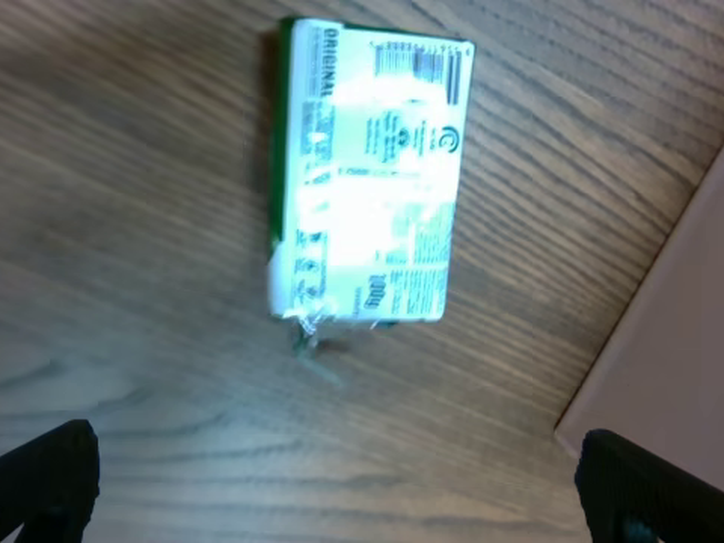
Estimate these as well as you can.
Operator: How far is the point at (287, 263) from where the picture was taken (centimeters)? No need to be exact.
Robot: Maybe 14 centimeters.
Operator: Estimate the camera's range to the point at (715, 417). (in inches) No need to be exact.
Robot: About 6 inches from the camera.
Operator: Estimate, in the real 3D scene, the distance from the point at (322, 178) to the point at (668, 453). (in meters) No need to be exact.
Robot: Roughly 0.14 meters.
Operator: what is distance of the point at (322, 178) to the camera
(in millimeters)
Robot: 137 millimeters or so.
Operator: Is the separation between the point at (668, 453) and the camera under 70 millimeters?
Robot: No.
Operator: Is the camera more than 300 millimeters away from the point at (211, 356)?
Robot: No.
